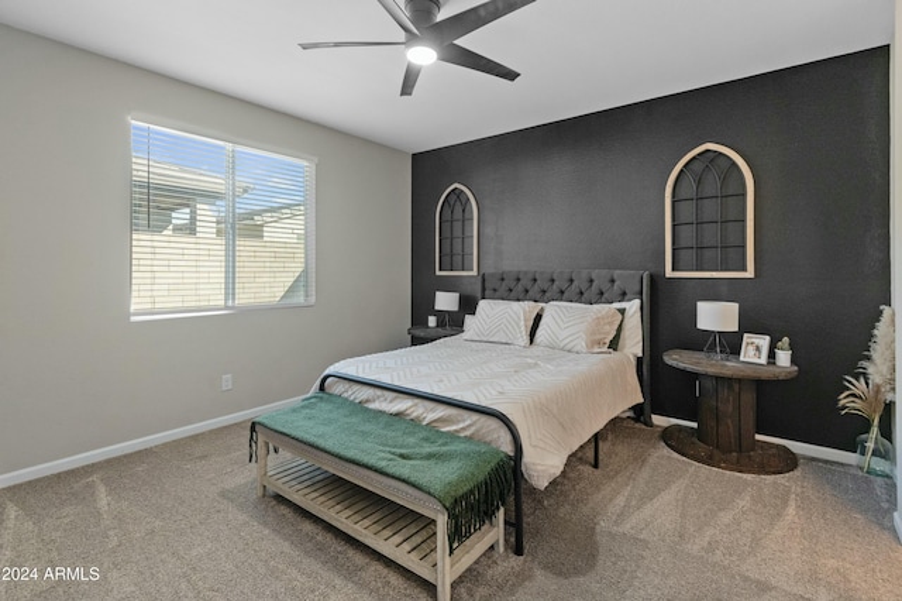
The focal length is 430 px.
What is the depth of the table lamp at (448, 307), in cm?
465.2
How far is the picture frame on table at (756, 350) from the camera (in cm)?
295.1
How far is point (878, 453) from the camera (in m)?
2.68
